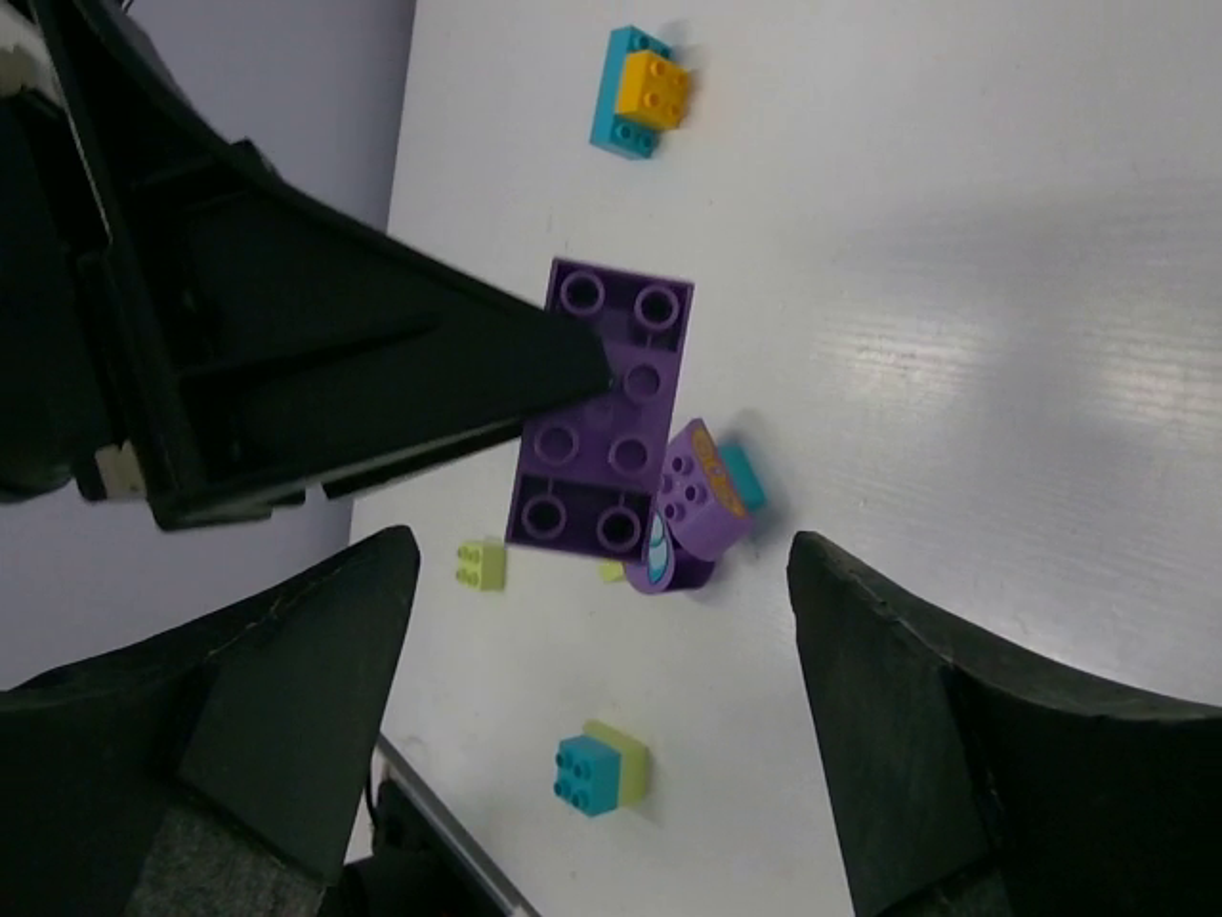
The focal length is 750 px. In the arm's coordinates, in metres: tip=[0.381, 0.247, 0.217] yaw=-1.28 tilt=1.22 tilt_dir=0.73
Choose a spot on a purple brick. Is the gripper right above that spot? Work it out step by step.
Purple brick: at (587, 457)
Where the gripper would land: (1018, 554)
Error right in the picture ≈ -0.007 m
Error up in the picture ≈ 0.019 m
Picture right, in the arm's axes = (cos(yaw), sin(yaw)) = (cos(-1.28), sin(-1.28)) = (0.287, -0.958)
Picture up, in the arm's axes = (-sin(yaw), cos(yaw)) = (0.958, 0.287)
Move = error right · picture right + error up · picture up = -0.007 · (0.287, -0.958) + 0.019 · (0.958, 0.287) = (0.016, 0.012) m
Target = tip + move = (0.381, 0.247) + (0.016, 0.012) = (0.397, 0.259) m
Distance to move = √(0.016² + 0.012²) = 0.02000 m
Lined up (within 0.02 m)? 0.02000 ≥ 0.02, so no
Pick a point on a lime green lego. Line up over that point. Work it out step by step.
Lime green lego: at (634, 753)
Where the gripper would land: (1018, 554)
Error right in the picture ≈ -0.211 m
Error up in the picture ≈ -0.107 m
Picture right, in the arm's axes = (cos(yaw), sin(yaw)) = (cos(-1.28), sin(-1.28)) = (0.287, -0.958)
Picture up, in the arm's axes = (-sin(yaw), cos(yaw)) = (0.958, 0.287)
Move = error right · picture right + error up · picture up = -0.211 · (0.287, -0.958) + (-0.107) · (0.958, 0.287) = (-0.163, 0.171) m
Target = tip + move = (0.381, 0.247) + (-0.163, 0.171) = (0.218, 0.418) m
Distance to move = √((-0.163)² + 0.171²) = 0.236 m
Lined up already (within 0.02 m)? 0.236 ≥ 0.02, so no
